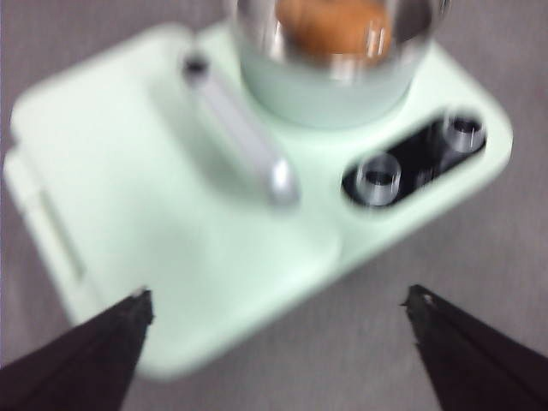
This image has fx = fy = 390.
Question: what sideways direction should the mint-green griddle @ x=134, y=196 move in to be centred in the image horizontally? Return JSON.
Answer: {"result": "right"}

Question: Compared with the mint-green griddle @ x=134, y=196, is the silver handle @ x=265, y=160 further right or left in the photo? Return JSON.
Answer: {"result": "right"}

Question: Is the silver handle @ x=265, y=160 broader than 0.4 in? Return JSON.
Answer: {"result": true}

